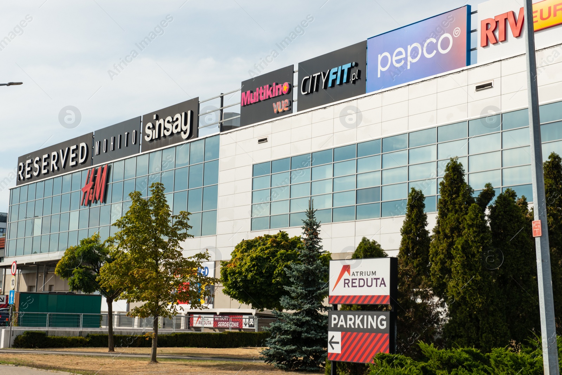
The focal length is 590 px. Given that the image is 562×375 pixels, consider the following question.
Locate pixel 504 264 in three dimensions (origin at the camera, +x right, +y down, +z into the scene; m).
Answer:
(5.80, 2.01, 15.26)

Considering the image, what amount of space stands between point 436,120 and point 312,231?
13589mm

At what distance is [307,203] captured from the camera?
36.9m

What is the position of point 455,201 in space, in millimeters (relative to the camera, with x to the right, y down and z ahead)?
(4714, 385, 15930)

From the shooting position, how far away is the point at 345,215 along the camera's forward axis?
34.8 m

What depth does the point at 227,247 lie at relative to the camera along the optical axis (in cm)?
4128

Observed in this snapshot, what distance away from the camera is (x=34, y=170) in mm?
60875

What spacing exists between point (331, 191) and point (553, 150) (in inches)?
522

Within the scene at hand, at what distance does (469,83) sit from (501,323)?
18.0m

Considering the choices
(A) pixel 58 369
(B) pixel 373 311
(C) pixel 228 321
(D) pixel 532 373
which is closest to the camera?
(D) pixel 532 373

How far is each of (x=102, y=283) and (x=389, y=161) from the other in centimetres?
1718

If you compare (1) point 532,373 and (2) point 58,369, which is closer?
(1) point 532,373

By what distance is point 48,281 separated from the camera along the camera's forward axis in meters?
58.5

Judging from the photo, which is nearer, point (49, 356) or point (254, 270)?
point (49, 356)

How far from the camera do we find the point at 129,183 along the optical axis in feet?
164

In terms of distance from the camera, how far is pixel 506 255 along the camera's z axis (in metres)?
15.4

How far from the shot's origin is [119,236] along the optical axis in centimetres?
2264

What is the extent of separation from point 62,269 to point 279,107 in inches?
677

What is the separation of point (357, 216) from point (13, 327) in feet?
61.9

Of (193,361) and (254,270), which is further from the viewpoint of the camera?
(254,270)

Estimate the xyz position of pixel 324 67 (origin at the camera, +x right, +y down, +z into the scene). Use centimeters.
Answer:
(274, -757, 3728)

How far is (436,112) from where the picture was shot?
31.0 metres

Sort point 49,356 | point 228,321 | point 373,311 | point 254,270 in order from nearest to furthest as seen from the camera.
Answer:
1. point 373,311
2. point 49,356
3. point 254,270
4. point 228,321
